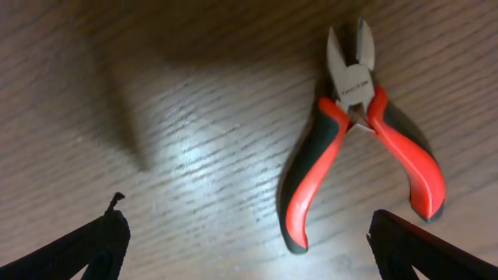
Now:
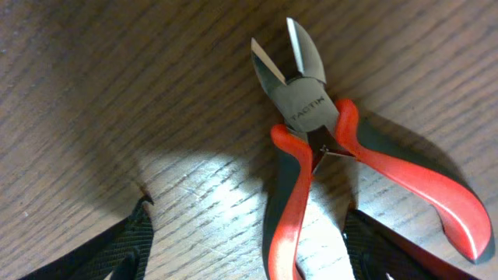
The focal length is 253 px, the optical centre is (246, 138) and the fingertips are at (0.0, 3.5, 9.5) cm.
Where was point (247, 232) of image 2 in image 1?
[271, 182]
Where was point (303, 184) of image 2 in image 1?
[334, 146]
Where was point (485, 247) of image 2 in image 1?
[437, 210]
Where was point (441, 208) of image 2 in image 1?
[422, 180]
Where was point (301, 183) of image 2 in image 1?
[333, 145]
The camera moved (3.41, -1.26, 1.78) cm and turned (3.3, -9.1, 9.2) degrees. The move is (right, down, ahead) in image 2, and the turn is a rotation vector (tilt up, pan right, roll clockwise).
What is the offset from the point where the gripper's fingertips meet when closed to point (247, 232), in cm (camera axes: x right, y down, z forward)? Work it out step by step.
In image 1: (271, 182)
Lens distortion: small
With the camera's turn undone = (271, 182) rotated by (-3.3, 9.1, -9.2) degrees = (321, 191)
Disparity in x = 321 - 247 = 74 px
Pixels from centre = 321 - 246 = 75 px
Depth = (focal length × move right - pixels from centre × move ahead) / disparity = (253 × 3.41 - 75 × 1.78) / 74 = (862.73 - 133.5) / 74 = 729.23 / 74 = 9.9 cm
Right of the camera = (x - centre x) × depth / focal length = (247 - 246) × 9.9 / 253 = 0.0 cm
Down from the camera = (y - centre y) × depth / focal length = (232 - 138) × 9.9 / 253 = 3.7 cm
Offset = (right, down, depth) - fingertips = (0.0, 3.7, 9.9) - (0.0, 3.5, 9.5) = (0.0, 0.2, 0.4) cm
If I closed now, would that point be between the fingertips? yes
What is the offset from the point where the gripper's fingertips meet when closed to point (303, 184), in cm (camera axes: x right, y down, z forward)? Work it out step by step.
In image 1: (334, 146)
Lens distortion: small
With the camera's turn undone = (334, 146) rotated by (-3.3, 9.1, -9.2) degrees = (384, 143)
Disparity in x = 384 - 303 = 81 px
Pixels from centre = 384 - 246 = 138 px
Depth = (focal length × move right - pixels from centre × move ahead) / disparity = (253 × 3.41 - 138 × 1.78) / 81 = (862.73 - 245.64) / 81 = 617.09 / 81 = 7.6 cm
Right of the camera = (x - centre x) × depth / focal length = (303 - 246) × 7.6 / 253 = 1.7 cm
Down from the camera = (y - centre y) × depth / focal length = (184 - 138) × 7.6 / 253 = 1.4 cm
Offset = (right, down, depth) - fingertips = (1.7, 1.4, 7.6) - (0.0, 3.5, 9.5) = (1.7, -2.1, -1.9) cm
If I closed now, would that point be between the fingertips? no
